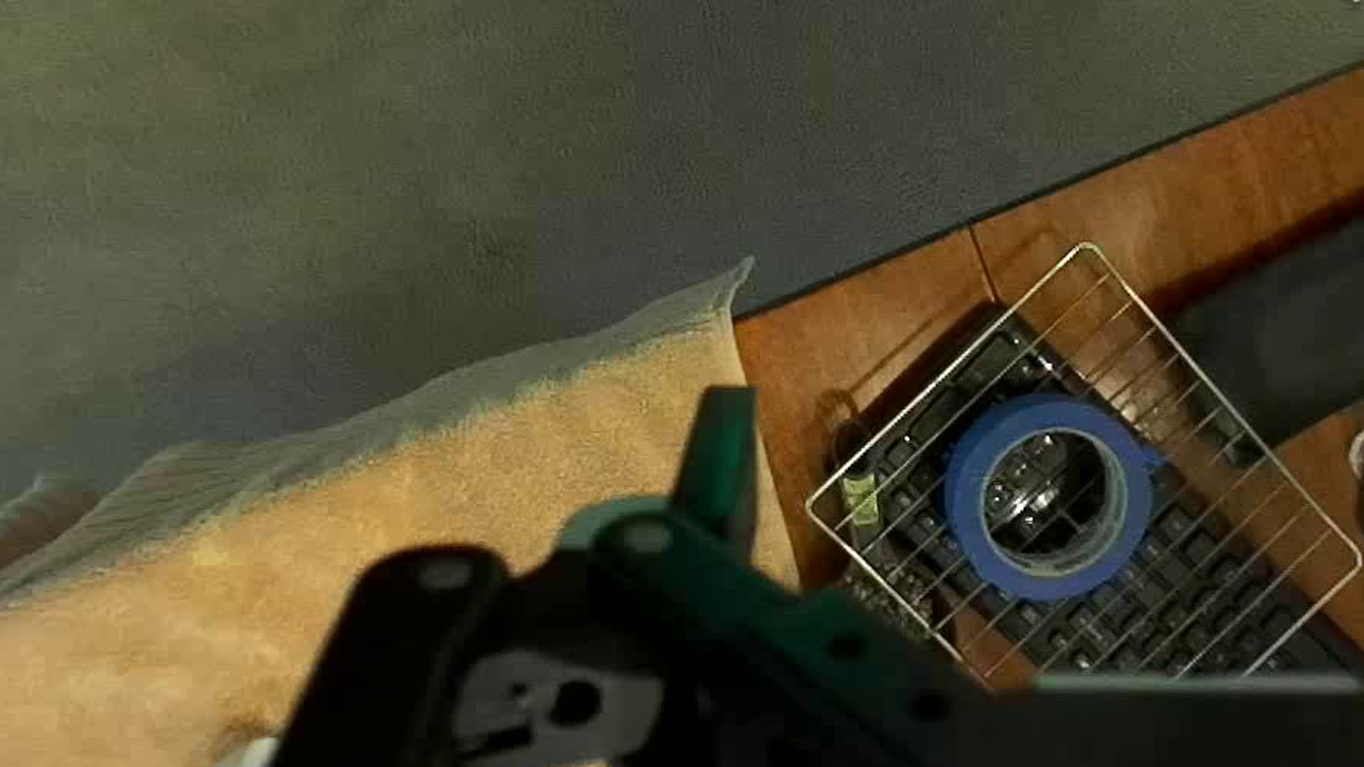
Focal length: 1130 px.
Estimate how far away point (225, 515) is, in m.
0.615
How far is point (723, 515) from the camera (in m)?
0.127
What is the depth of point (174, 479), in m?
0.745
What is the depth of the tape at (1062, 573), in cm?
59.8
